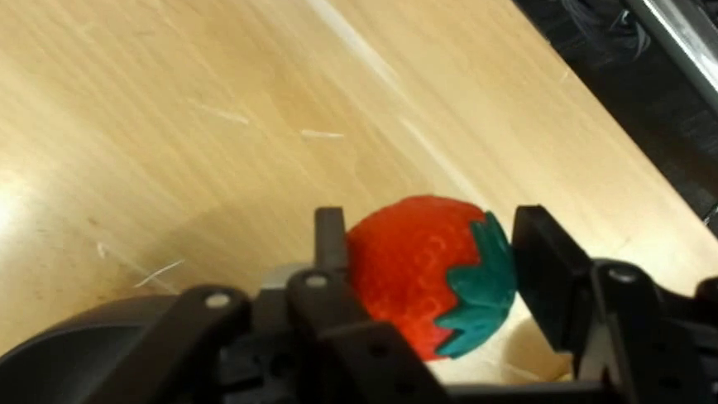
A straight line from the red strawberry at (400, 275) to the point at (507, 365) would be 0.171 m long.
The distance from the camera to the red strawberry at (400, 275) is 0.144 m.
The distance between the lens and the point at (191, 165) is 0.265 m.
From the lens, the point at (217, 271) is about 0.275 m away.
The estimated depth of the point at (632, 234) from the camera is 0.280 m.
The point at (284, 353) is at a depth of 0.114 m.
